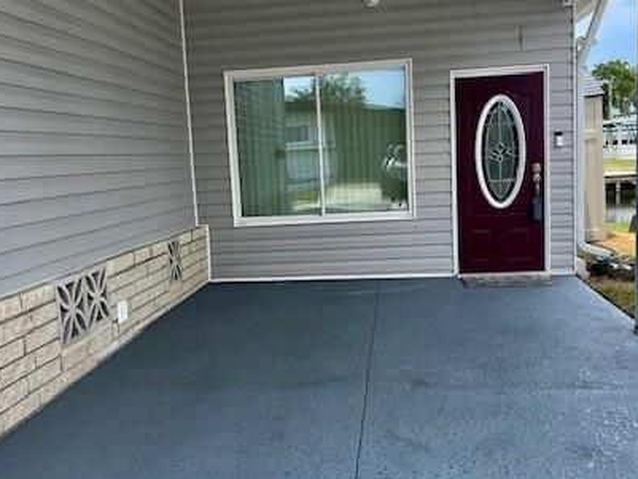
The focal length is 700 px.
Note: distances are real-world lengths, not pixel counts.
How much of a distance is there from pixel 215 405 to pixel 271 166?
155 inches

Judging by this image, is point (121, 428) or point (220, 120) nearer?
point (121, 428)

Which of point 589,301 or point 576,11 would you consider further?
point 576,11

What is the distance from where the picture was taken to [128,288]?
202 inches

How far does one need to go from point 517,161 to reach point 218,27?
3271mm

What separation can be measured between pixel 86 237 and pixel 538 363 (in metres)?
2.97

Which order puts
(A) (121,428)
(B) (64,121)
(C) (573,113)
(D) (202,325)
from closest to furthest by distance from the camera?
1. (A) (121,428)
2. (B) (64,121)
3. (D) (202,325)
4. (C) (573,113)

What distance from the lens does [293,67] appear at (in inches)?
279

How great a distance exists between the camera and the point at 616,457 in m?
2.92

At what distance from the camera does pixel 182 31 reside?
7026 mm

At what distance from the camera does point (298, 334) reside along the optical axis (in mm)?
5149

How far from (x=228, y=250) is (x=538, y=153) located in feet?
10.8

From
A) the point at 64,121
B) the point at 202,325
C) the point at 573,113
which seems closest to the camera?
the point at 64,121

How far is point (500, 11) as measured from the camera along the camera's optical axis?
6882 millimetres

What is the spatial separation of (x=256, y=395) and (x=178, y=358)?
99cm

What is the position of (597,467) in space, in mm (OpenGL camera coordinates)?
(1127, -923, -2834)

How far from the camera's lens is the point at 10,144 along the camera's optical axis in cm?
371

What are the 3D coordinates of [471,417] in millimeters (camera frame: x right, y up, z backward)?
(748, -876, -3422)

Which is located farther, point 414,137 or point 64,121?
point 414,137

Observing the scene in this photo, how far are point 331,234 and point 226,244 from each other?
43.7 inches

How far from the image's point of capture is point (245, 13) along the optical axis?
7030 millimetres

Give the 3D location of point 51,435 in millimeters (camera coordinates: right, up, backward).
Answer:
(-1327, -971, -3393)

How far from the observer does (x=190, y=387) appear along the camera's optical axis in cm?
404
